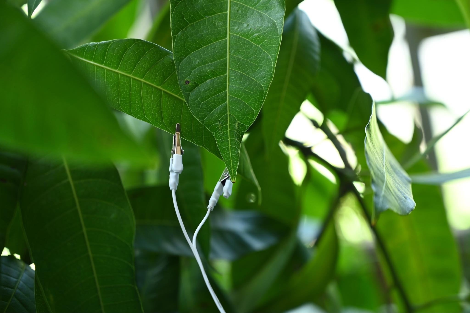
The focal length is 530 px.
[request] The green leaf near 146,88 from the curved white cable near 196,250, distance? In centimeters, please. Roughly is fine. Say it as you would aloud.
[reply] nine centimetres
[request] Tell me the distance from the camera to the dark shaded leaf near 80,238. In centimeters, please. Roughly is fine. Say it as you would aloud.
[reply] twenty-nine centimetres
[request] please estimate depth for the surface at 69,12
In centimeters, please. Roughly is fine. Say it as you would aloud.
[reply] forty-one centimetres
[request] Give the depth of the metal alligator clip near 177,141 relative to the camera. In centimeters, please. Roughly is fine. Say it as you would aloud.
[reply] twenty-seven centimetres
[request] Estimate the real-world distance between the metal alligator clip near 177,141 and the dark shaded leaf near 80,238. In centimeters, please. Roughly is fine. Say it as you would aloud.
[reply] eight centimetres
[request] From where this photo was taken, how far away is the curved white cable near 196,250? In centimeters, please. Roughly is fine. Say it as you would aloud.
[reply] twenty-eight centimetres
